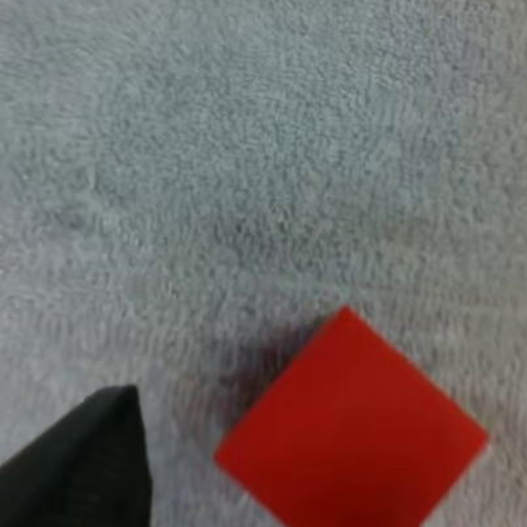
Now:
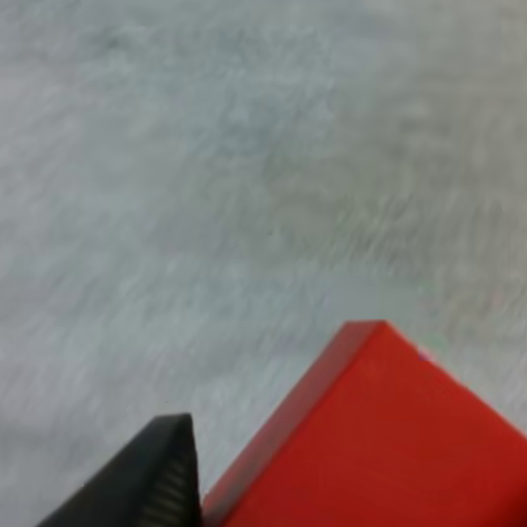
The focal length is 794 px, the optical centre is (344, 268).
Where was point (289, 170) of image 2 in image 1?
hidden
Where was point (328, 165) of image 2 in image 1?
hidden
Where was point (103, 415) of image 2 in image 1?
out of view
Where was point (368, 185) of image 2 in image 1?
hidden
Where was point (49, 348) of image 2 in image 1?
out of view
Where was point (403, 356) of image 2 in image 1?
moved
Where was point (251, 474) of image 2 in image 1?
on the gripper
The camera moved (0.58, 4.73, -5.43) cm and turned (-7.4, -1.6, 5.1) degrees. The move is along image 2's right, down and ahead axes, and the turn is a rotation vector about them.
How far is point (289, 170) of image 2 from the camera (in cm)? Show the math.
Same point in image 1: hidden, so can't triangulate
Depth by eye ≈ 24.6 cm
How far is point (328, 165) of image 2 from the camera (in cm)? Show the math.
Same point in image 1: hidden, so can't triangulate
Depth by eye ≈ 24.7 cm
